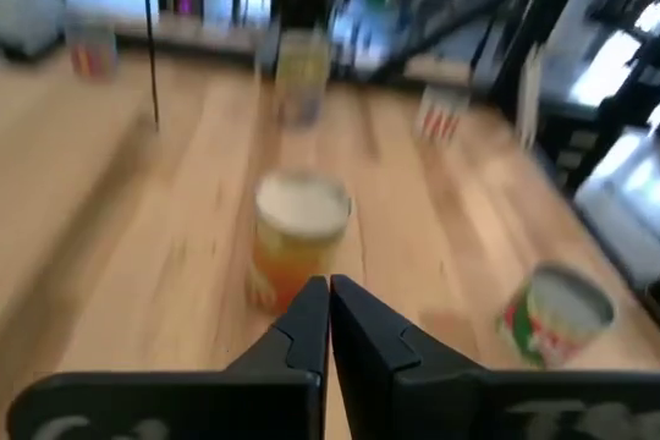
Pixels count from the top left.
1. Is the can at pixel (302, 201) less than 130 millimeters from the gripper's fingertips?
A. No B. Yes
A
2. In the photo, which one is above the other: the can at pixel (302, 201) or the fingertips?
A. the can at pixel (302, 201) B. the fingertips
A
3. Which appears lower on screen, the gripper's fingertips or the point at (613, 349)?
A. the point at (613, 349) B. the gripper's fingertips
A
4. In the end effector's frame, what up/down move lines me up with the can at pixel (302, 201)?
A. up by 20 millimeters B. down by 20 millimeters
B
